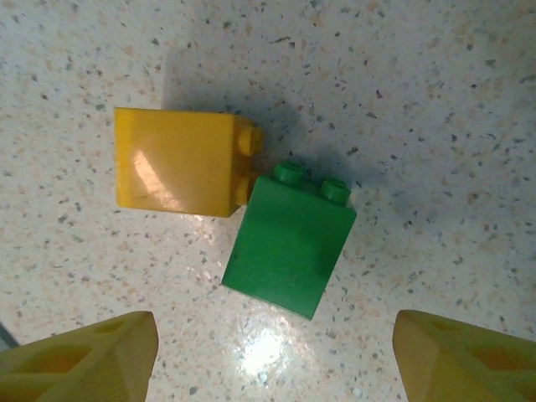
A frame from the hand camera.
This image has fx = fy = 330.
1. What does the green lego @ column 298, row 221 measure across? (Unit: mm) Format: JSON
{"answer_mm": 31}
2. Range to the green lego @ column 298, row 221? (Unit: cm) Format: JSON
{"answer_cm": 9.9}
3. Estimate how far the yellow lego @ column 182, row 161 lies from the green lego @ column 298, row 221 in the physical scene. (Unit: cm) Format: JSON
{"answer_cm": 4.0}
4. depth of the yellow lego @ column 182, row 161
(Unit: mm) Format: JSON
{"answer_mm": 101}
